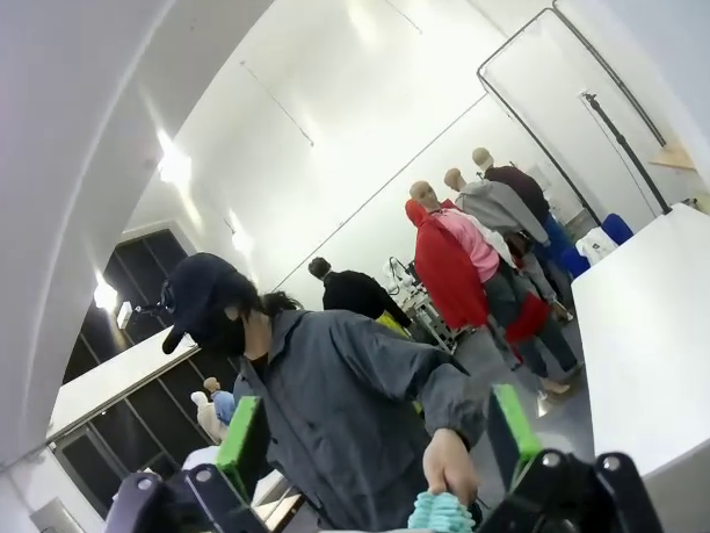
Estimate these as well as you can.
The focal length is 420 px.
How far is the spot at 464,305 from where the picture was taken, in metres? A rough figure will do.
2.3

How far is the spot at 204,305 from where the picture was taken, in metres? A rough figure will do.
0.9

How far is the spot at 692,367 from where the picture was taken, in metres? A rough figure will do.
0.6

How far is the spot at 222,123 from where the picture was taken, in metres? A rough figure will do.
5.8

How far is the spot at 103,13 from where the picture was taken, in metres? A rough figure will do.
1.2

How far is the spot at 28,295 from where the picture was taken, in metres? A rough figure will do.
2.1

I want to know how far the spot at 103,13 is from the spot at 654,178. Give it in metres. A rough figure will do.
3.8

